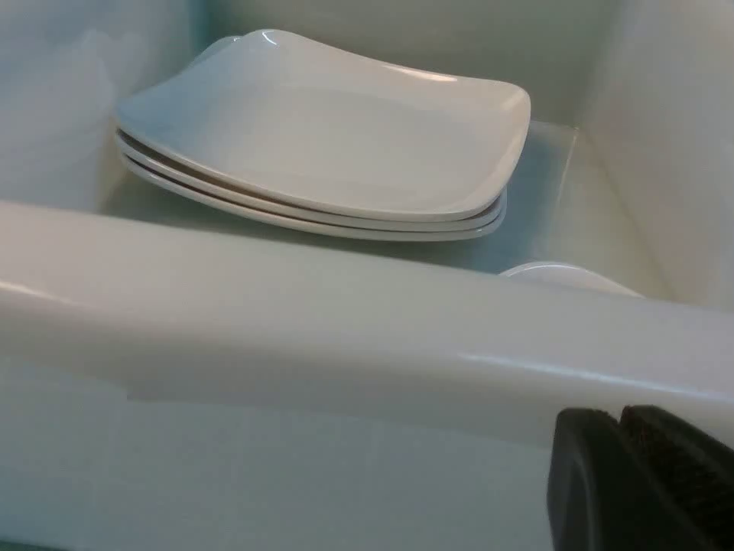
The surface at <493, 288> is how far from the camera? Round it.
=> ~14cm.
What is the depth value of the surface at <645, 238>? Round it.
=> ~46cm.
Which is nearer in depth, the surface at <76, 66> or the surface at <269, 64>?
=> The surface at <76, 66>.
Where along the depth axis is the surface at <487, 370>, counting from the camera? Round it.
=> ~12cm.
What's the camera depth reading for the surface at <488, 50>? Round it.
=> ~59cm.
